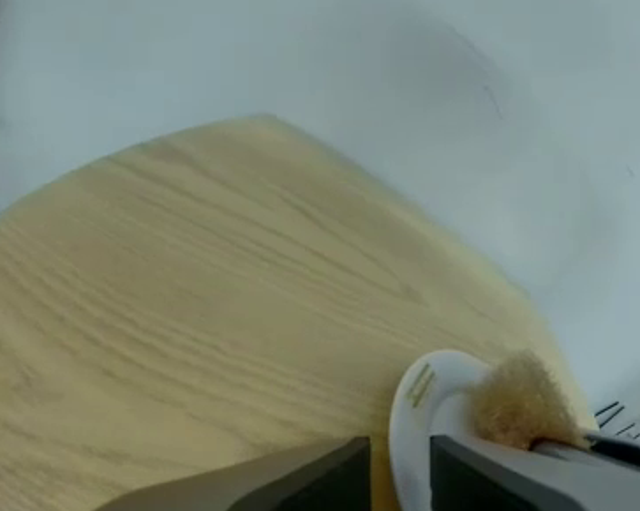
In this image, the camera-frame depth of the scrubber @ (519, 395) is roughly 10.8 centimeters.
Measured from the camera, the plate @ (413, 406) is 11.3 centimeters away.
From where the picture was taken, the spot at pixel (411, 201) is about 40.9 centimeters away.
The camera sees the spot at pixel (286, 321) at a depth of 14.0 centimeters.
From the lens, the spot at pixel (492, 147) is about 33.6 centimeters away.
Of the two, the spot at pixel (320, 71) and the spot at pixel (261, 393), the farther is the spot at pixel (320, 71).
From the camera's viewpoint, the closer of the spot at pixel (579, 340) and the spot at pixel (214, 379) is the spot at pixel (214, 379).
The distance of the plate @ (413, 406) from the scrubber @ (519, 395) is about 6.6 centimeters.
